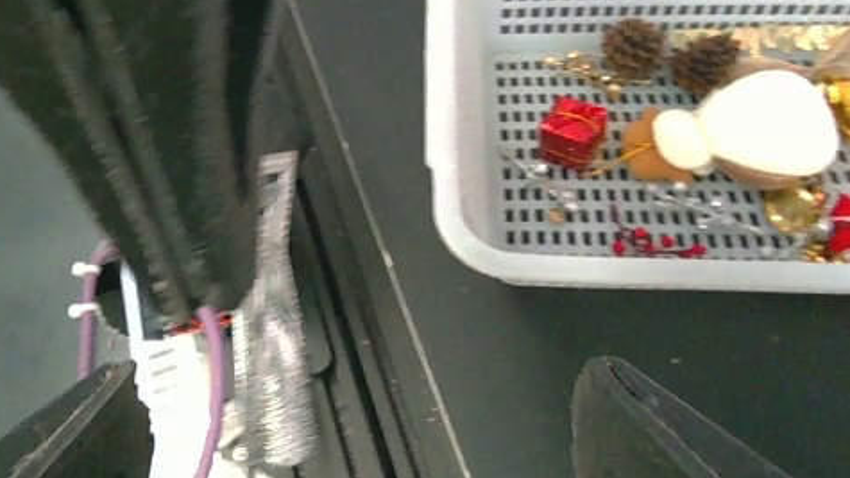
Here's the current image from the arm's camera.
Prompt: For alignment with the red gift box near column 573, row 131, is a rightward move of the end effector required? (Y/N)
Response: Y.

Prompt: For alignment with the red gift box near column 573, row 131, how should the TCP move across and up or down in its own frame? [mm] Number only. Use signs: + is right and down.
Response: (142, 116)

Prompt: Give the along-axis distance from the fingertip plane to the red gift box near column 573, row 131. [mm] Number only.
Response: 348

